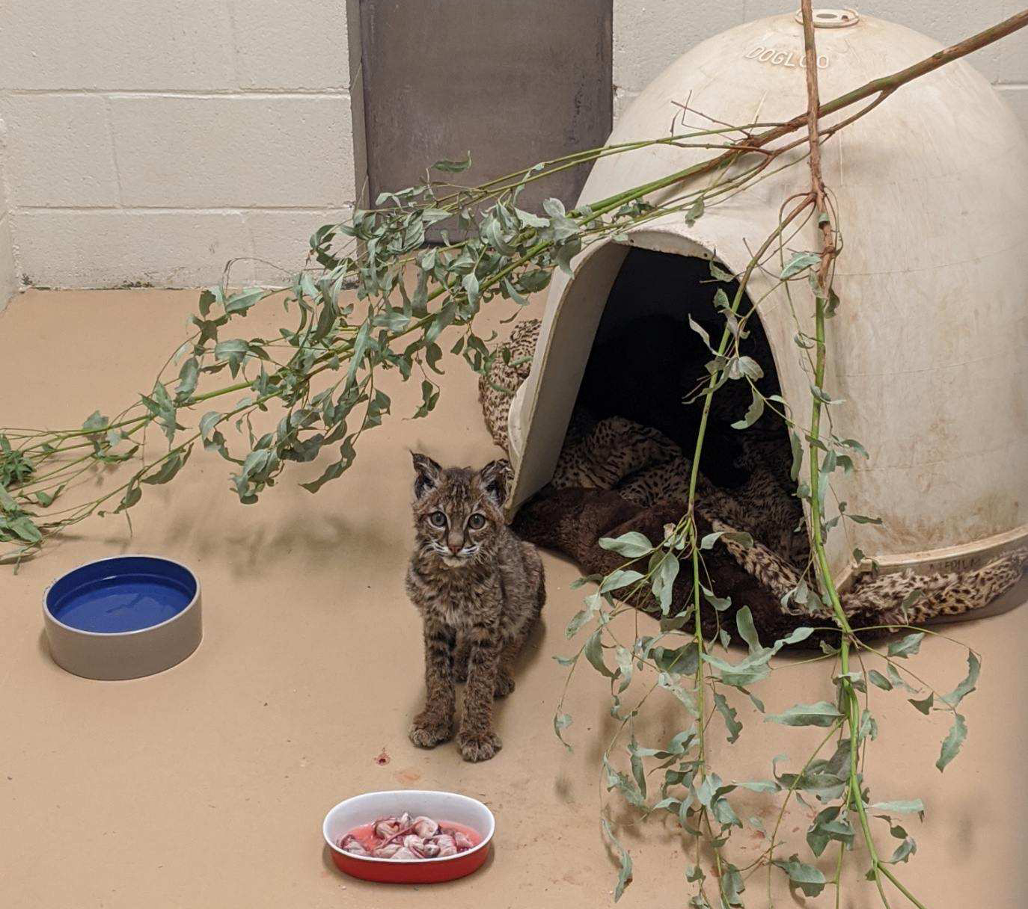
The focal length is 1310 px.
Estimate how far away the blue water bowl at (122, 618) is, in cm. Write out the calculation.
Edges: (43, 618), (202, 618)
Real span ≈ 33.1 cm
Span in pixels = 202 - 43 = 159 px
Distance from the camera = focal length × real span / span in pixels = 1310 × 33.1 / 159 = 272.7 cm
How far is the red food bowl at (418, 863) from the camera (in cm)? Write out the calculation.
Edges: (322, 834), (494, 834)
Real span ≈ 28.7 cm
Span in pixels = 494 - 322 = 172 px
Distance from the camera = focal length × real span / span in pixels = 1310 × 28.7 / 172 = 218.6 cm
